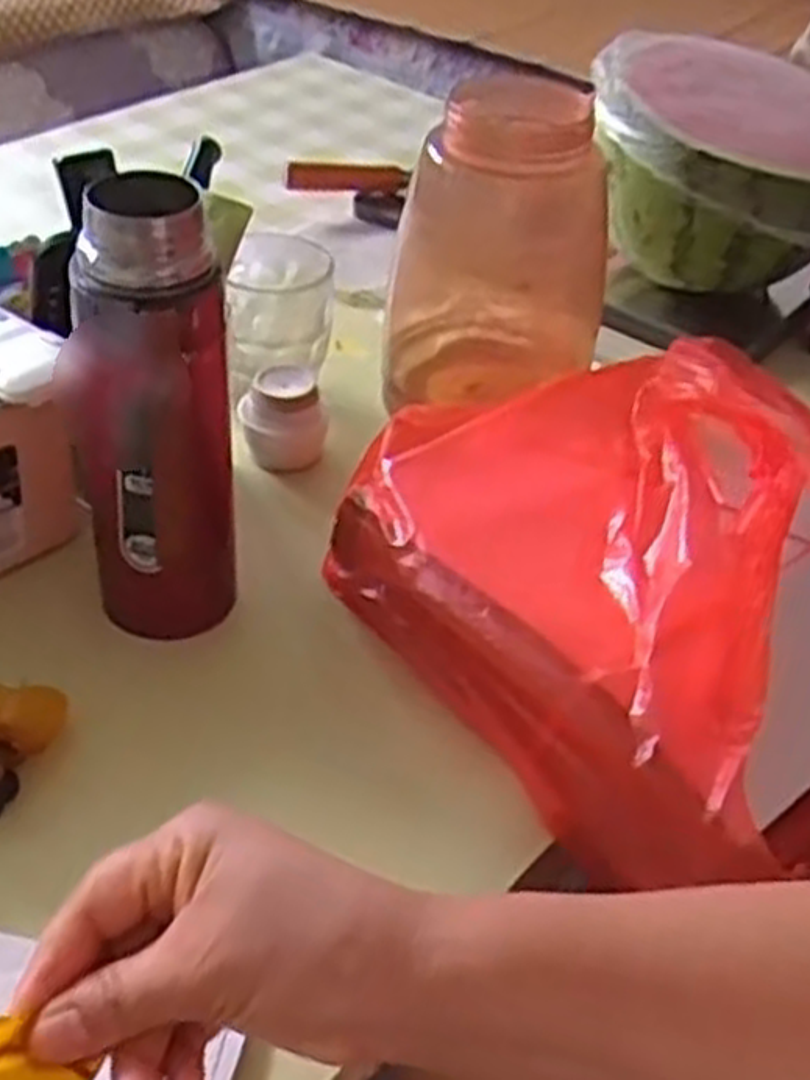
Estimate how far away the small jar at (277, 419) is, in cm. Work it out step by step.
Edges: (282, 365), (282, 473)
Actual span: about 6.3 cm
Span in the image = 473 - 365 = 108 px
Focal length: about 1160 px
Distance = focal length * actual span / span in the image = 1160 * 6.3 / 108 = 67.7 cm
